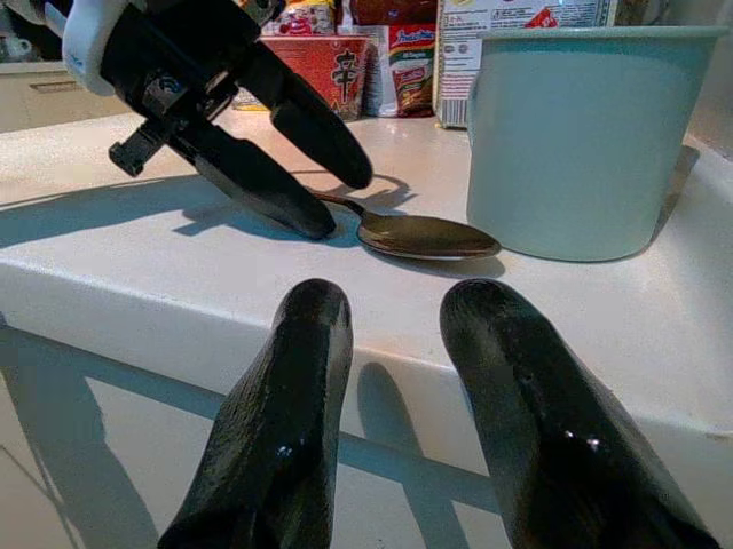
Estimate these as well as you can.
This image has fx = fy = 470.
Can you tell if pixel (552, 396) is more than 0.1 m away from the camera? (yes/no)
No.
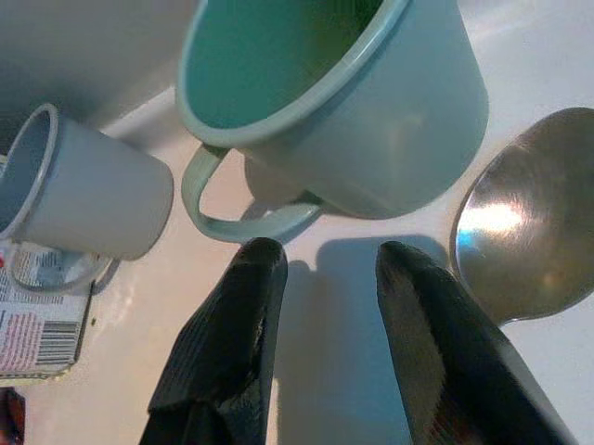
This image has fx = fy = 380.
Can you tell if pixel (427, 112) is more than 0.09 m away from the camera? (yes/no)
Yes.
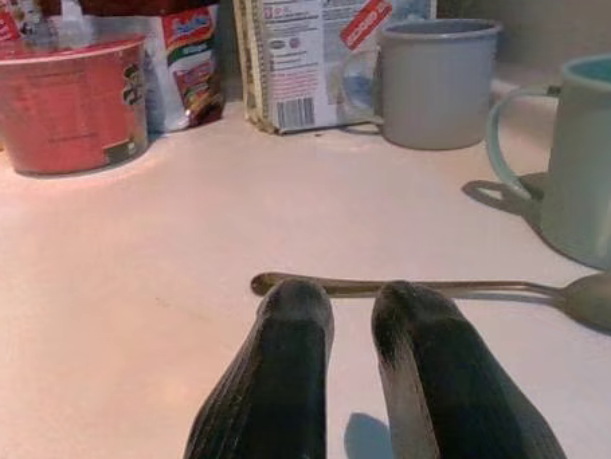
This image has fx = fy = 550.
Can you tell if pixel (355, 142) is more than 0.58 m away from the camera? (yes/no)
No.
